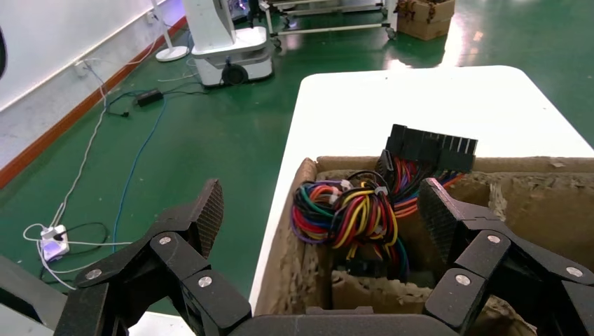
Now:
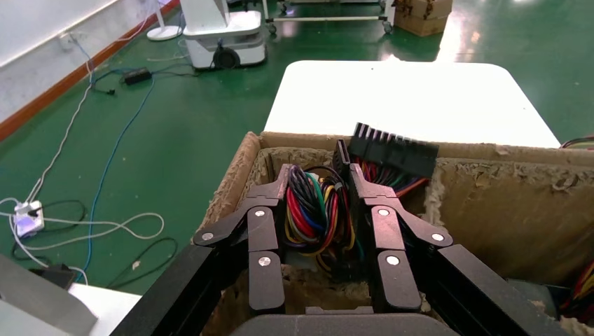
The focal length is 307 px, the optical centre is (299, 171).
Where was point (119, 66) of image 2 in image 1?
[131, 88]
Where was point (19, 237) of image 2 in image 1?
[46, 261]
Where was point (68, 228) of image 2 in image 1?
[92, 250]
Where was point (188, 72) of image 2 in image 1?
[197, 90]
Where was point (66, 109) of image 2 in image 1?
[83, 133]
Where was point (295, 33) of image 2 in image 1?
[299, 45]
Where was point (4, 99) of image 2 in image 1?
[26, 127]
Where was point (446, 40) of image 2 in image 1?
[450, 42]
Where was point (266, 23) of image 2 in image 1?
[271, 37]
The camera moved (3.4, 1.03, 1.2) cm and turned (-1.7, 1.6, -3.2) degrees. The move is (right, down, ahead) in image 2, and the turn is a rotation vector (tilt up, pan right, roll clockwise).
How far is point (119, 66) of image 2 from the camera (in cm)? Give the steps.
Same point in image 1: (131, 88)
Lens distortion: small
Corrected for the turn = (131, 88) rotated by (1.7, -1.6, 3.2) degrees = (123, 67)
Shift in x = 123 - 119 = 4 px, too small to triangulate
Depth: about 265.1 cm
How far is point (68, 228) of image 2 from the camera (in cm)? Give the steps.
Same point in image 1: (92, 250)
Lens distortion: small
Corrected for the turn = (92, 250) rotated by (1.7, -1.6, 3.2) degrees = (77, 230)
Shift in x = 77 - 68 = 9 px, too small to triangulate
Depth: about 144.9 cm
